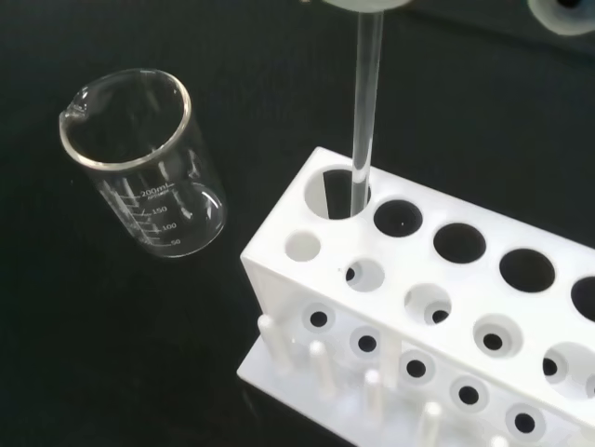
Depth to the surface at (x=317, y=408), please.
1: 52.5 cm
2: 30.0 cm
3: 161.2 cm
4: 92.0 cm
2
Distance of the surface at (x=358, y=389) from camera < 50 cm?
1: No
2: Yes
2
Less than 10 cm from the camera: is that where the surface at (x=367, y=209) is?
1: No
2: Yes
1
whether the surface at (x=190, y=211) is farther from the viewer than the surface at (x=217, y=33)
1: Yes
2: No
2
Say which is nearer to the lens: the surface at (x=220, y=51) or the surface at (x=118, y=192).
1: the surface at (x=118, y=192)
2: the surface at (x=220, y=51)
1
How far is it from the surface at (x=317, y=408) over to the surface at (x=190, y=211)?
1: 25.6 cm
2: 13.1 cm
2
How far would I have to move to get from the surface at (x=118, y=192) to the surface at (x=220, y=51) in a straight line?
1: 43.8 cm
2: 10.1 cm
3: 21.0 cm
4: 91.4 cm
3
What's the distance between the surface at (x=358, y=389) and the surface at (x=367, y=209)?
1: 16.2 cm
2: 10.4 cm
2
